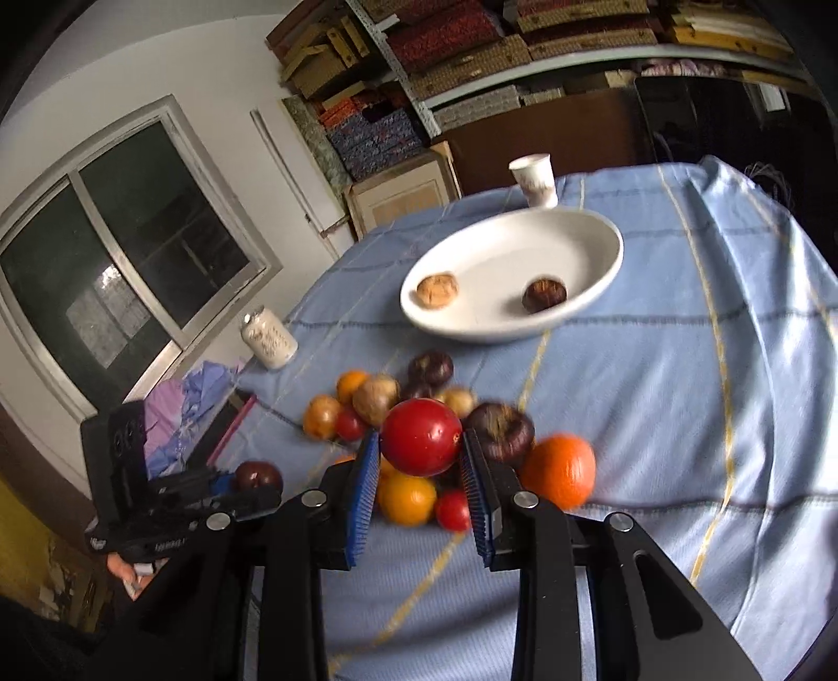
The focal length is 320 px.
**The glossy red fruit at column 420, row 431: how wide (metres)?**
About 0.031 m across.

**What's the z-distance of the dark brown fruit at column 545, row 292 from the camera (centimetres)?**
About 26.4 cm from the camera.

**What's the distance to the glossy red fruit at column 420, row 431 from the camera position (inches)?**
Approximately 4.5 in.

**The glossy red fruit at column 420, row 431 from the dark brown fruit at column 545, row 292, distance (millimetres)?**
Roughly 203 mm in a straight line.

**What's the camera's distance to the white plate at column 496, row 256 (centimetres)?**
Somewhere near 39.8 cm.

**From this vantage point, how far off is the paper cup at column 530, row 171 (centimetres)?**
Estimated at 42.6 cm.

